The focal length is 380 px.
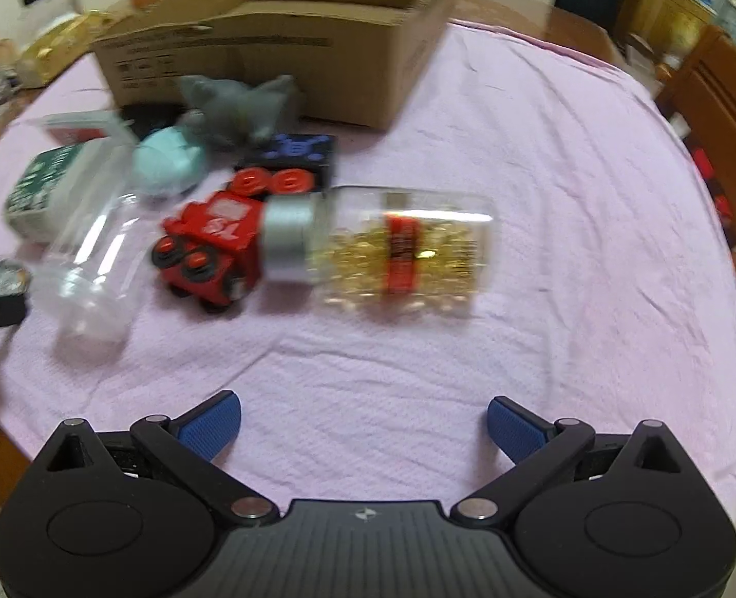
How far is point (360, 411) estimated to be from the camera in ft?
0.487

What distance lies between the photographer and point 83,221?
0.167 meters

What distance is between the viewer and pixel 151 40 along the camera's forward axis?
187 millimetres

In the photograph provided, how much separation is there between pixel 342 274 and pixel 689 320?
20.2cm

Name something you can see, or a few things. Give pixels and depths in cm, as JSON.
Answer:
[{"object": "red train", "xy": [209, 244], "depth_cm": 15.4}, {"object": "blue blob", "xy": [171, 167], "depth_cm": 18.9}, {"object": "pill bottle", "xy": [389, 251], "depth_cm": 14.1}]

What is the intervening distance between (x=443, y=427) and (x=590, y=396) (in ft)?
0.237

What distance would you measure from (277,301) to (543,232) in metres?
0.144

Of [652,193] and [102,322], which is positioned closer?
[102,322]

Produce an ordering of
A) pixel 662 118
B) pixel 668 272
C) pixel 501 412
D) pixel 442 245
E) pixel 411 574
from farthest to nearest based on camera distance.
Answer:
pixel 662 118
pixel 668 272
pixel 442 245
pixel 501 412
pixel 411 574

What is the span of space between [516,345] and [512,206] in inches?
3.34

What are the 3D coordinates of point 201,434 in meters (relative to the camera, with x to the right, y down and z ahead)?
(-0.050, 0.040, 0.101)

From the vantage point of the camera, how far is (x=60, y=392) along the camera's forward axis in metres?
0.143

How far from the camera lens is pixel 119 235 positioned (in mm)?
190

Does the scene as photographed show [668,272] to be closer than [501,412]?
No

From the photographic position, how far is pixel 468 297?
17.3 cm

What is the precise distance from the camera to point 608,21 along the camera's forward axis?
2.397 meters

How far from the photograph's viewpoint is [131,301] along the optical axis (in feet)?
0.550

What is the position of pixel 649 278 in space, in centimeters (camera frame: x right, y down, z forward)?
(16.5, -1.3, 18.0)
